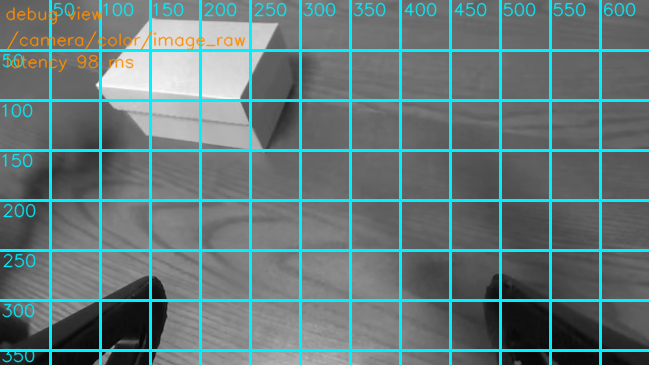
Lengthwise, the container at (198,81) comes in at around 22.6 cm.
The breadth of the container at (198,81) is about 15.7 cm.
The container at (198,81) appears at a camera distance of 36.9 cm.
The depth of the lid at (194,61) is 38.9 cm.
